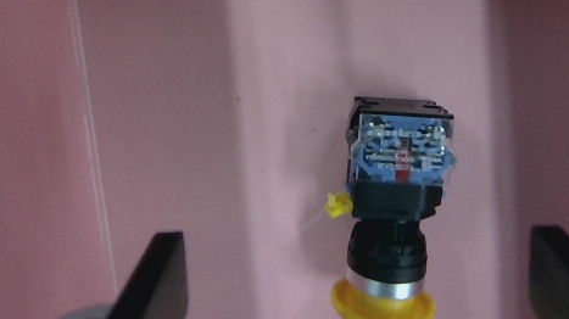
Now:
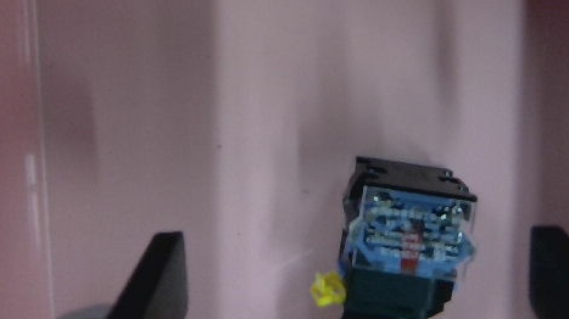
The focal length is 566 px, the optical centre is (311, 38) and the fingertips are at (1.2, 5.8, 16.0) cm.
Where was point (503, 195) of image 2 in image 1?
[481, 120]
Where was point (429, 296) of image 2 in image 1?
[421, 200]
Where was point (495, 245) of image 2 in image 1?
[477, 162]
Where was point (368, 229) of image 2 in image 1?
[366, 148]
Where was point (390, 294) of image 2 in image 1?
[388, 200]
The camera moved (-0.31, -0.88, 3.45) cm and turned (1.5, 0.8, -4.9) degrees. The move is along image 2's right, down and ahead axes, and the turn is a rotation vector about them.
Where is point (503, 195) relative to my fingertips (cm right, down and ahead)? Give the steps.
Same point in image 1: (481, 120)
Lens distortion: small
With the camera's turn undone = (481, 120) rotated by (-1.5, -0.8, 4.9) degrees = (465, 149)
Parallax in y = 149 - 195 = -46 px
Pixels from centre = 149 - 38 = 111 px
Depth = (focal length × move down - pixels from centre × move ahead) / parallax = (566 × (-0.88) - 111 × 3.45) / (-46) = (-498.08 - 382.95) / (-46) = -881.03 / (-46) = 19.2 cm
Right of the camera = (x - centre x) × depth / focal length = (503 - 311) × 19.2 / 566 = 6.5 cm
Down from the camera = (y - centre y) × depth / focal length = (195 - 38) × 19.2 / 566 = 5.3 cm
Offset = (right, down, depth) - fingertips = (6.5, 5.3, 19.2) - (1.2, 5.8, 16.0) = (5.3, -0.5, 3.2) cm
Between the fingers? no
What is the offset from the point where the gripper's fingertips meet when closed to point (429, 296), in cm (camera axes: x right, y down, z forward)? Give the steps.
Same point in image 1: (421, 200)
Lens distortion: small
With the camera's turn undone = (421, 200) rotated by (-1.5, -0.8, 4.9) degrees = (399, 224)
Parallax in y = 224 - 296 = -72 px
Pixels from centre = 224 - 38 = 186 px
Depth = (focal length × move down - pixels from centre × move ahead) / parallax = (566 × (-0.88) - 186 × 3.45) / (-72) = (-498.08 - 641.7) / (-72) = -1139.78 / (-72) = 15.8 cm
Right of the camera = (x - centre x) × depth / focal length = (429 - 311) × 15.8 / 566 = 3.3 cm
Down from the camera = (y - centre y) × depth / focal length = (296 - 38) × 15.8 / 566 = 7.2 cm
Offset = (right, down, depth) - fingertips = (3.3, 7.2, 15.8) - (1.2, 5.8, 16.0) = (2.1, 1.4, -0.2) cm
Between the fingers? maybe
